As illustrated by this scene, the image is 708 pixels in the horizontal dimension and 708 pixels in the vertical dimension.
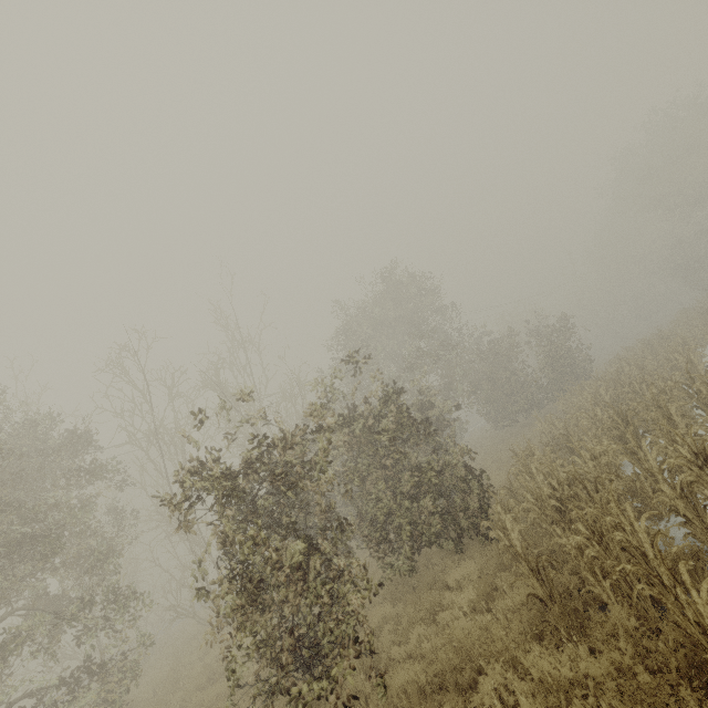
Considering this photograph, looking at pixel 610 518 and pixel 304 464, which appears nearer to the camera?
pixel 610 518

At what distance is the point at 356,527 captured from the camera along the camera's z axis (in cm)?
1042

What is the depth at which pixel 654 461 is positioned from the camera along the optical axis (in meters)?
7.31

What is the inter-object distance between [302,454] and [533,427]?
57.8ft

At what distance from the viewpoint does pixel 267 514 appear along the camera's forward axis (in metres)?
6.35

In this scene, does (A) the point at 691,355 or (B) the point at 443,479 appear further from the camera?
(A) the point at 691,355

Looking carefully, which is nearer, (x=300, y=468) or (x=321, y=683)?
(x=321, y=683)

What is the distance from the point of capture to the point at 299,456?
278 inches

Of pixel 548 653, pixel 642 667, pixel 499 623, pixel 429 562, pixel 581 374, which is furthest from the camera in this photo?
pixel 581 374

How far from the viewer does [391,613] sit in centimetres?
827

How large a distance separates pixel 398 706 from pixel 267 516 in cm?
358

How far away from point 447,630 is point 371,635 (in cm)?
138

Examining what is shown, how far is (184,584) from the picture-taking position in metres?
14.8

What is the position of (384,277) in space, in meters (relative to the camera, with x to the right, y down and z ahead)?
(2.00, -5.06, 23.28)

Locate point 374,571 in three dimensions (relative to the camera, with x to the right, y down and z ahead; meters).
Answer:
(0.65, 6.90, 11.23)

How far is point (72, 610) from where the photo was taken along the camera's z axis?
28.3ft

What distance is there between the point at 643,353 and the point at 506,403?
7.61 meters

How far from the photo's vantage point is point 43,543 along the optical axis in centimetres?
856

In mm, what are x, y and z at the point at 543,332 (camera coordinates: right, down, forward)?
(13214, -1502, 24656)

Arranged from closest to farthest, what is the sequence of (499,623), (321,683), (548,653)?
(548,653)
(321,683)
(499,623)
